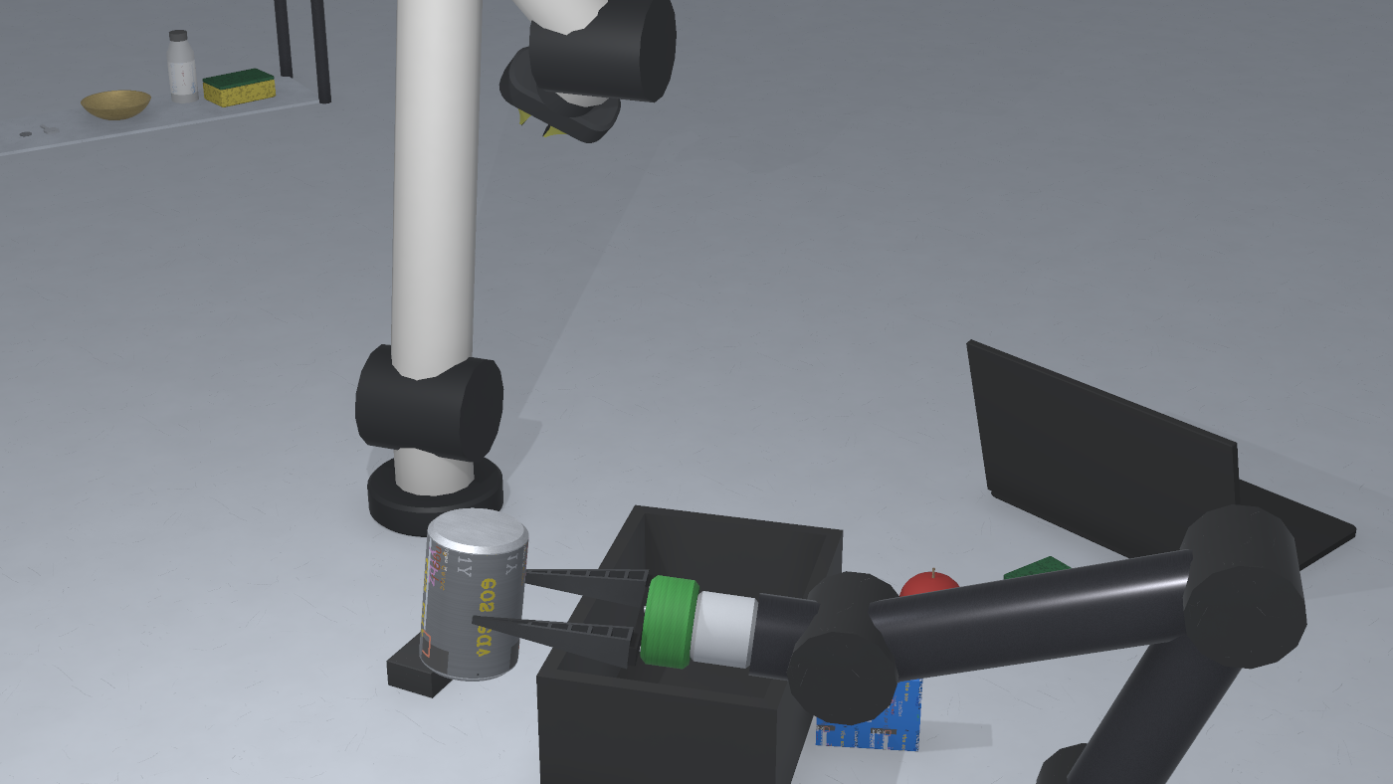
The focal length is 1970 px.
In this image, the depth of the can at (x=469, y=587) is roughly 1.42 m.
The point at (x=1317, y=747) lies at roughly 1.72 m from the camera.
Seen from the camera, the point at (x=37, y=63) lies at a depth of 3.67 m.
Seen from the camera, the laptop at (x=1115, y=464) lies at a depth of 1.95 m.
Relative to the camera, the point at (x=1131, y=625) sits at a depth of 1.34 m.
